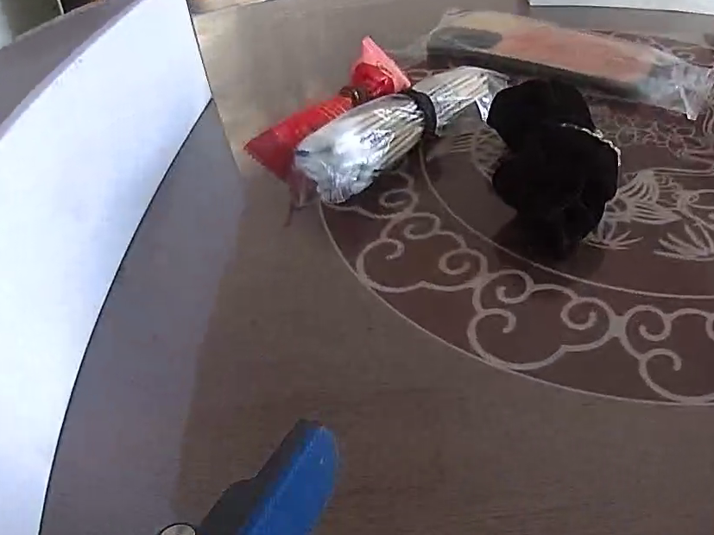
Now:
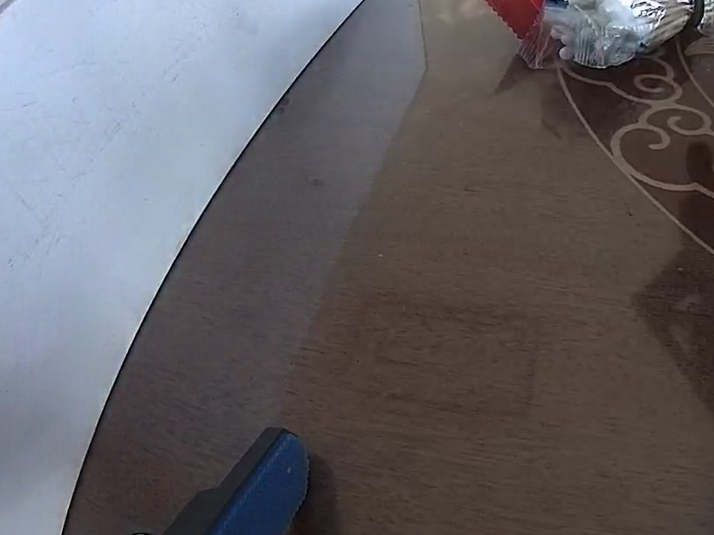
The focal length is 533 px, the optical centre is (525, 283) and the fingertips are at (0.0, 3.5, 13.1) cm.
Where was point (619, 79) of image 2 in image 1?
[366, 202]
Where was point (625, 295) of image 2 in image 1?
[368, 389]
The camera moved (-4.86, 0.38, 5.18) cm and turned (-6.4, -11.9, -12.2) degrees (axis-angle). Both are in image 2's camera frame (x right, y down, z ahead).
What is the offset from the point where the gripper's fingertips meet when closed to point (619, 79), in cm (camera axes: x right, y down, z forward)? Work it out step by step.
Same point in image 1: (366, 202)
Lens distortion: too large to triangulate
Depth: about 20.0 cm
Right of the camera: about 3.7 cm
Down from the camera: about -8.2 cm
Offset = (right, down, depth) - fingertips = (3.7, -8.2, 20.0) - (0.0, 3.5, 13.1) = (3.7, -11.7, 6.9) cm
Is that point where the fingertips would close? no
